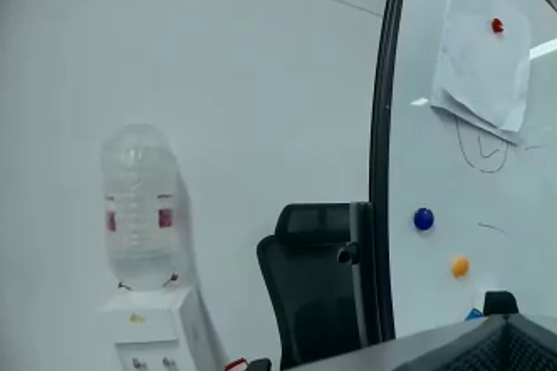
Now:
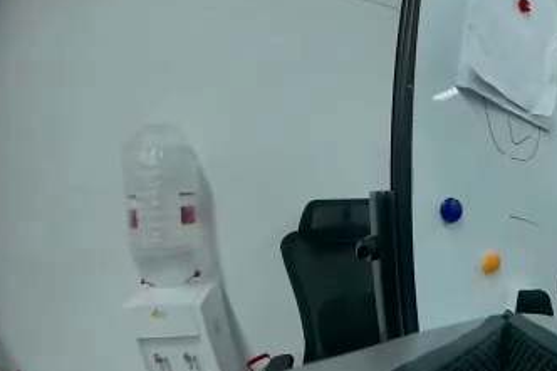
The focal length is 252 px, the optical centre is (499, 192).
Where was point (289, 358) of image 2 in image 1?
[267, 362]
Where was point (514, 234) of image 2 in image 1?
[482, 240]
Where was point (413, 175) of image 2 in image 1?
[389, 187]
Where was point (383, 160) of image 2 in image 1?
[360, 170]
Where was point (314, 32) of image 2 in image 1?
[294, 35]
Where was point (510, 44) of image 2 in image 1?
[482, 64]
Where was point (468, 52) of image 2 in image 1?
[442, 74]
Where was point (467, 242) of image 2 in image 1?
[438, 248]
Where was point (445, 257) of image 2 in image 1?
[418, 262]
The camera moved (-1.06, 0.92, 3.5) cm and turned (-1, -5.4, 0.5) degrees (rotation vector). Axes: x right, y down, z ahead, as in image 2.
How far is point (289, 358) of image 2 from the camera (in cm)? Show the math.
In image 1: (267, 362)
Lens distortion: too large to triangulate
Depth by eye ≈ 60.0 cm
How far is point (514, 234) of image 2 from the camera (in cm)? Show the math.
In image 1: (482, 240)
Lens distortion: small
Without the rotation = (482, 240) rotated by (1, 5.4, -0.5) degrees = (506, 235)
Parallax in x = 506 - 514 = -8 px, too small to triangulate
Depth by eye ≈ 37.6 cm
